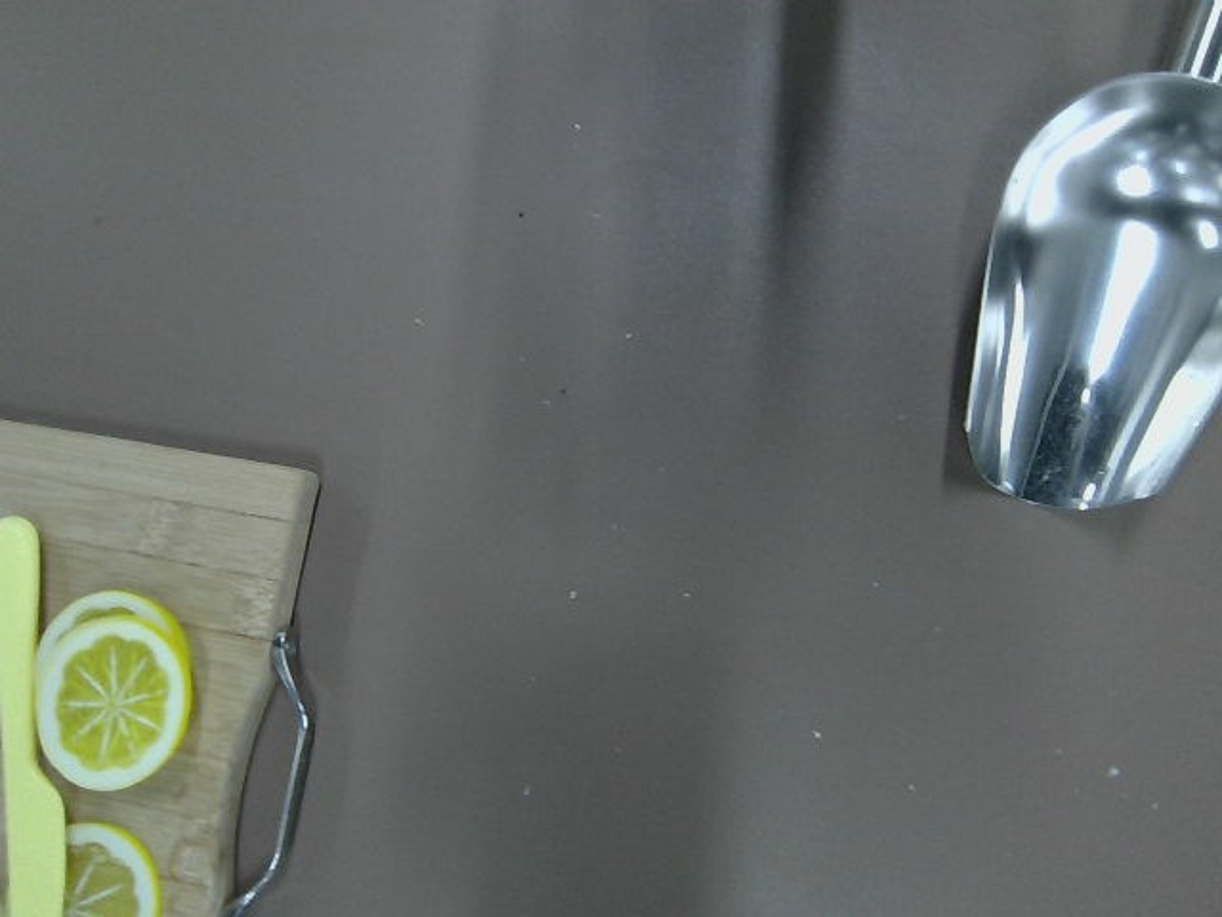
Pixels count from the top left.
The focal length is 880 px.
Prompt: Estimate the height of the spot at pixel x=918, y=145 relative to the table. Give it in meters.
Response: 0.000 m

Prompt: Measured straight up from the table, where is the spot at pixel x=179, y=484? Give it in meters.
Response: 0.017 m

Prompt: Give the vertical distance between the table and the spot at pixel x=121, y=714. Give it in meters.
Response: 0.034 m

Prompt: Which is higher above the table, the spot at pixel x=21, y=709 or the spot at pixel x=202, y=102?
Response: The spot at pixel x=21, y=709

